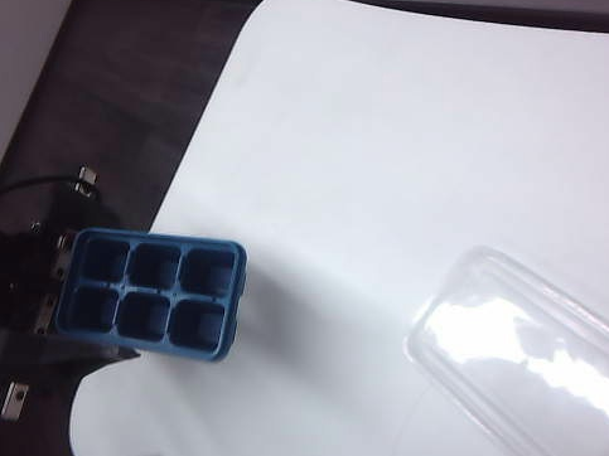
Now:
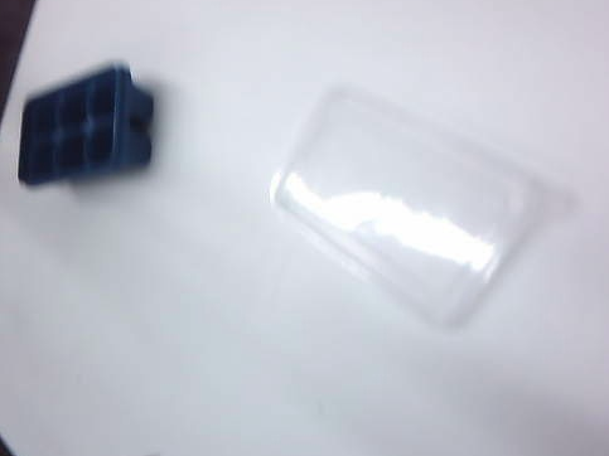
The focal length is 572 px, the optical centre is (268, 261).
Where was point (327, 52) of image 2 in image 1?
[469, 218]
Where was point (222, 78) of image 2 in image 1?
[363, 225]
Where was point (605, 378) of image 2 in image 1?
out of view
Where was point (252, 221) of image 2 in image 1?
[382, 364]
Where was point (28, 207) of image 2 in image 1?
hidden
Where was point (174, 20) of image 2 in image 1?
[323, 167]
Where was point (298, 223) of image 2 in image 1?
[428, 375]
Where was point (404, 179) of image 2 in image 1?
[543, 354]
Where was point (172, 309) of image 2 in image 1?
[292, 434]
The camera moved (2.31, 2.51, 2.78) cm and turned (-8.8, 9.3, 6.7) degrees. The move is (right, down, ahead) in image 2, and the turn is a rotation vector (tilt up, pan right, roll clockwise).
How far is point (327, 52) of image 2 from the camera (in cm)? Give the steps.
Match in image 1: (469, 218)
Lens distortion: small
With the camera's turn undone = (469, 218) rotated by (8.8, -9.3, -6.7) degrees = (362, 114)
Shift in y = 114 - 52 = 62 px
Pixels from centre = 114 - 261 = -147 px
Depth = (focal length * move down - pixels from centre * move ahead) / shift = (572 * 2.51 - (-147) * 2.78) / 62 = (1435.72 - (-408.66)) / 62 = 1844.38 / 62 = 29.7 cm
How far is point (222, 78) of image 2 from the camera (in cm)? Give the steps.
Match in image 1: (363, 225)
Lens distortion: small
With the camera's turn undone = (363, 225) rotated by (8.8, -9.3, -6.7) degrees = (260, 131)
Shift in y = 131 - 78 = 53 px
Pixels from centre = 131 - 261 = -130 px
Depth = (focal length * move down - pixels from centre * move ahead) / shift = (572 * 2.51 - (-130) * 2.78) / 53 = (1435.72 - (-361.4)) / 53 = 1797.12 / 53 = 33.9 cm
